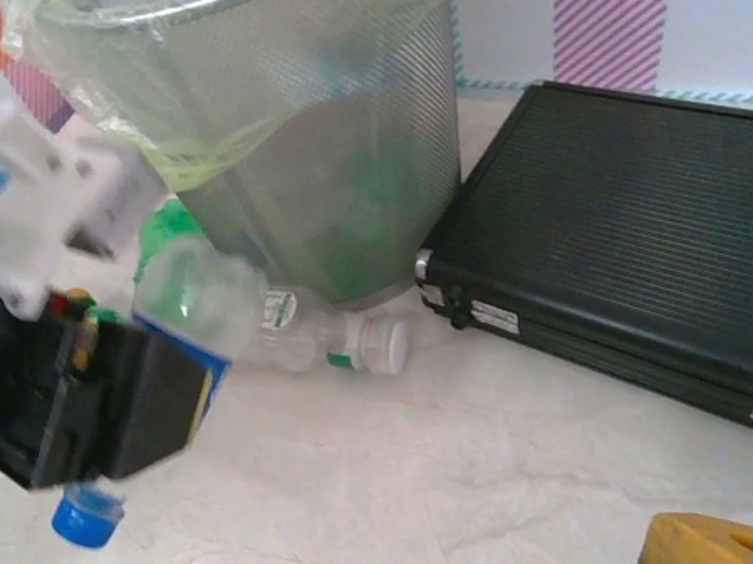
Which way in the image should the bottle at pixel (306, 333) be dragged so it ends up nearer the blue cap at pixel (86, 517), right or left? -> left
Reading the picture like a line of English text, which of the bottle at pixel (306, 333) or the blue cap at pixel (86, 517) would you reach first? -> the blue cap
From which side should air be blown at the black case at pixel (653, 240) to move it away from the photo's middle, right or left? -> left
Hit the black case at pixel (653, 240) sideways toward the farthest side edge of the frame. Which way is that, right or left? -> left
